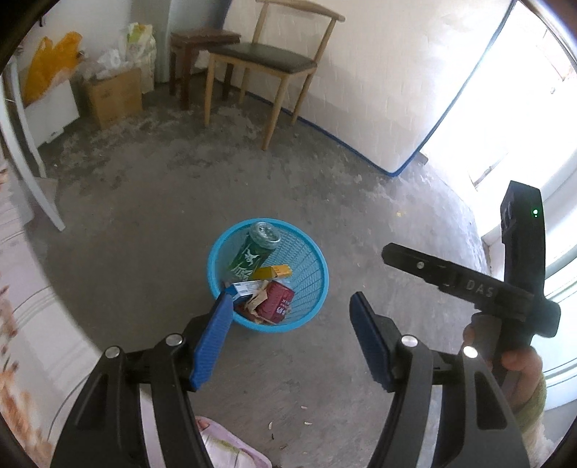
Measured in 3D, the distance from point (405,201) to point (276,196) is 0.74 meters.
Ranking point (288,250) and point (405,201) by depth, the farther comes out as point (405,201).
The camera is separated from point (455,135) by 1.59 meters.
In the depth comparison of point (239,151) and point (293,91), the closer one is point (239,151).
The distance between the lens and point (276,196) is 0.85 meters.
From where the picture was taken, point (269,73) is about 0.68 meters away.
